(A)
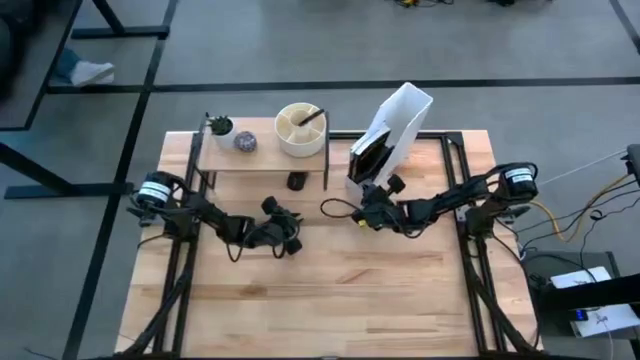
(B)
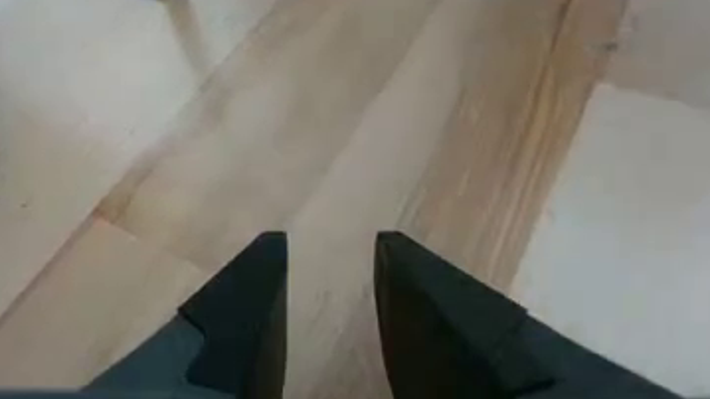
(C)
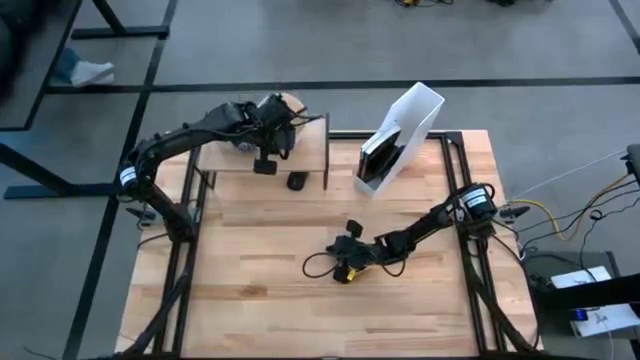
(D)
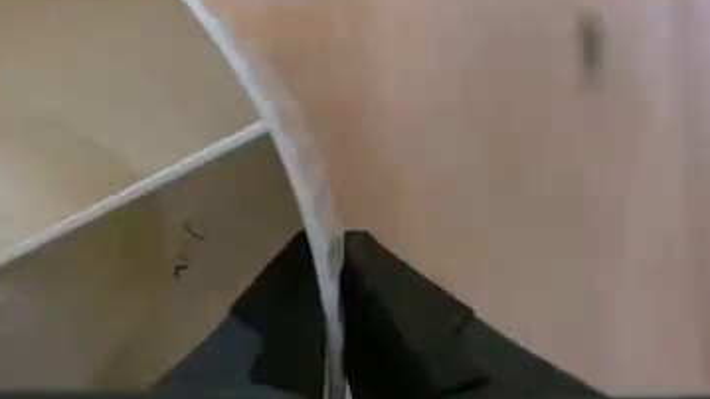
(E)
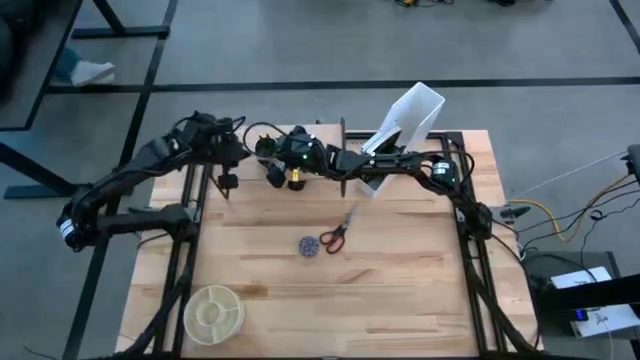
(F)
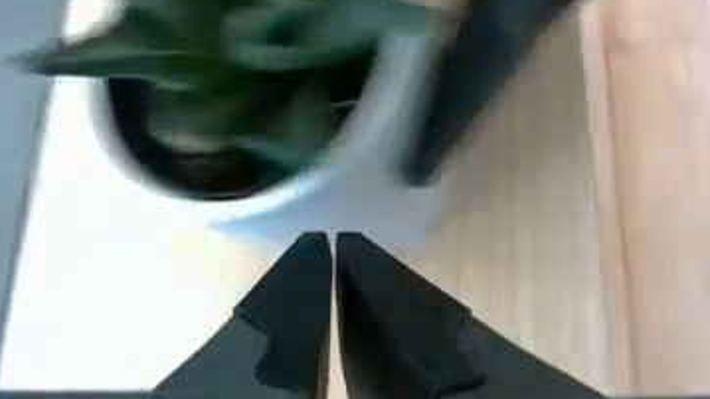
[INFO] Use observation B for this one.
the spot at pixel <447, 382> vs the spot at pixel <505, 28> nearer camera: the spot at pixel <447, 382>
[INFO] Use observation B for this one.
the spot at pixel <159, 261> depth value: 6 inches
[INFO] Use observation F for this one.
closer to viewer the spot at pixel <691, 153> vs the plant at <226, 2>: the plant at <226, 2>
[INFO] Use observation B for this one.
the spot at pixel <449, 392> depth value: 3 inches
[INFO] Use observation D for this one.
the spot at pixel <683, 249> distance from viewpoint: 12 inches
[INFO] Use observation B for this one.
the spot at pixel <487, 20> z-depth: 7 inches
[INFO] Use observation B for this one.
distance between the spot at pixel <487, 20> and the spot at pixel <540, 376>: 5 inches
